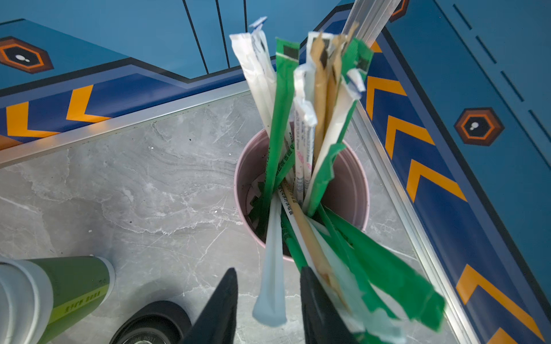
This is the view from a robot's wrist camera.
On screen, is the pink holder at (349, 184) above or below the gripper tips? In the photo, the pink holder at (349, 184) is above the gripper tips.
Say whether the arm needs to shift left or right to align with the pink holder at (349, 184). Right!
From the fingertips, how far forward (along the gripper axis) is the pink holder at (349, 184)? I'd say 3.3 in.
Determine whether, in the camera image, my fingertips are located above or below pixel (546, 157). In the camera image, the fingertips are below pixel (546, 157).
